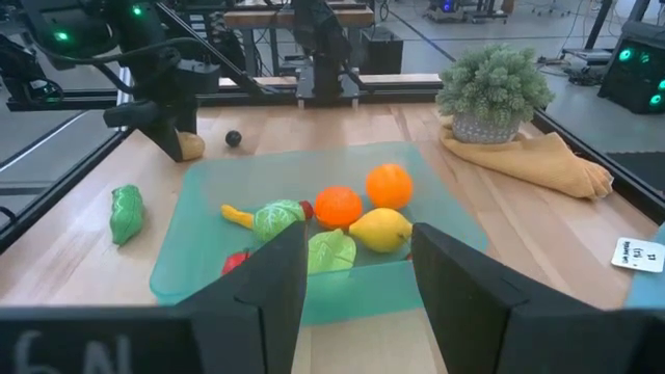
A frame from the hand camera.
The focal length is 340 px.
(1) where is the lemon relative to the camera? answer as x, y, z in cm, using x right, y down, z forward.
Solution: (4.6, 4.3, 32.3)
